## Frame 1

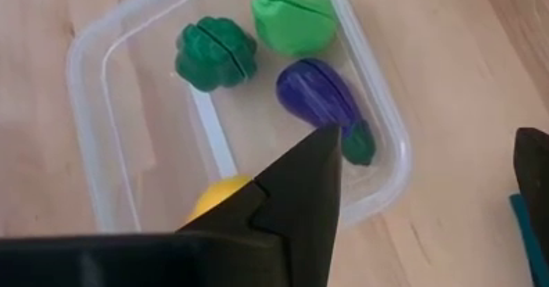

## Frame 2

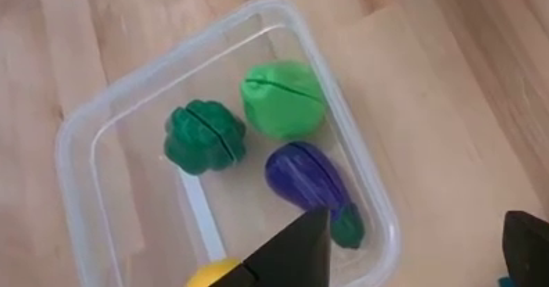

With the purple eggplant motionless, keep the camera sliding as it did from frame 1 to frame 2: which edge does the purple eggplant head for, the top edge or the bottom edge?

The bottom edge.

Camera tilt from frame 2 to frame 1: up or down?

Down.

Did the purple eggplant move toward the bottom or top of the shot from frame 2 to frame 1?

Top.

